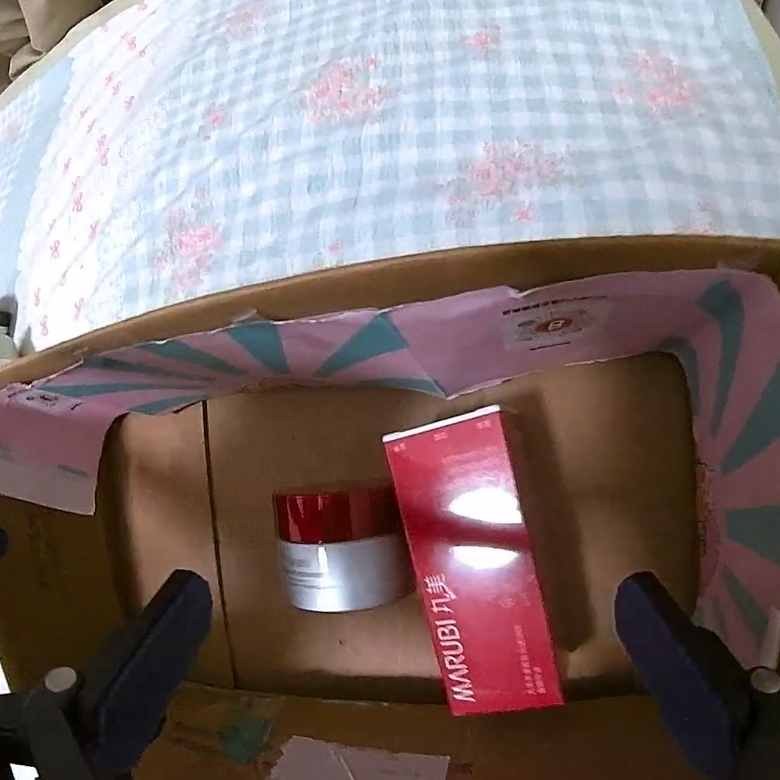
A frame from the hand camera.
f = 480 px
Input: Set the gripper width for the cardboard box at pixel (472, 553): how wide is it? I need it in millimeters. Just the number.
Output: 38
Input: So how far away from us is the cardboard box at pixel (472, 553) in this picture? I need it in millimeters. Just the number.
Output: 145
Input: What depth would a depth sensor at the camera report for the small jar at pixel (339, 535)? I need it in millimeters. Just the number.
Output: 153
